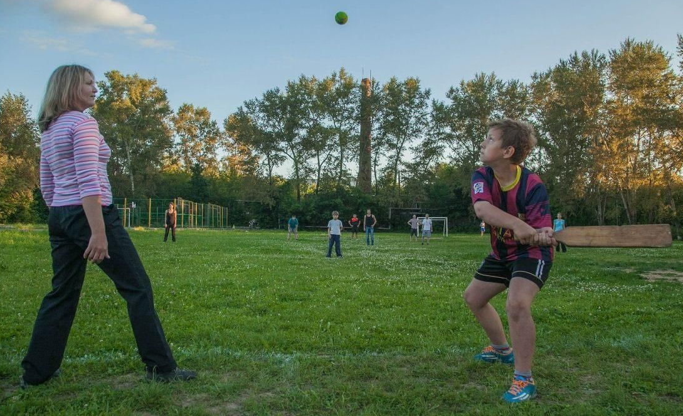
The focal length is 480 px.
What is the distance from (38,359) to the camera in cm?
365

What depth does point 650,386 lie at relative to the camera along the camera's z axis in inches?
144

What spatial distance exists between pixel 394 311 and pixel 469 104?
58.0 meters

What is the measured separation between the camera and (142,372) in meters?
4.00

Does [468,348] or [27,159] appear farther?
[27,159]

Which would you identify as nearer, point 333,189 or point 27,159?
point 27,159

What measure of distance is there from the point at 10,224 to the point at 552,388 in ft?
148

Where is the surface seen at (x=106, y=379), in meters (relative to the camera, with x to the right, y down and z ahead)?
(-1.87, 1.37, 3.86)

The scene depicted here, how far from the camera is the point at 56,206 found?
3.67 m

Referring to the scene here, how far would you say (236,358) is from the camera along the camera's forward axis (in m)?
4.42

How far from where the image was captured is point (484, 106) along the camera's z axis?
60.4m

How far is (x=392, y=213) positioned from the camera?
203ft

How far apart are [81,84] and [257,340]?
2950mm

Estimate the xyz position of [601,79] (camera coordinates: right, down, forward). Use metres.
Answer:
(26.45, -13.09, 48.33)

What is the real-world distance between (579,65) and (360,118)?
27.3 meters

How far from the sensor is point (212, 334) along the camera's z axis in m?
5.35

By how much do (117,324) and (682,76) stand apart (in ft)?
158

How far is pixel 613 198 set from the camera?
52.0m

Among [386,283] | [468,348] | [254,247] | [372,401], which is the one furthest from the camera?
[254,247]

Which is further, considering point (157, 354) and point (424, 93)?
point (424, 93)

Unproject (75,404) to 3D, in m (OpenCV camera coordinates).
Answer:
(-1.79, 1.33, 3.28)

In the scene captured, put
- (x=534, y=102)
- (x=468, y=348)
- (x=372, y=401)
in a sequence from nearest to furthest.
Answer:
1. (x=372, y=401)
2. (x=468, y=348)
3. (x=534, y=102)

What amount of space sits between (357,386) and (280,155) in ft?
206
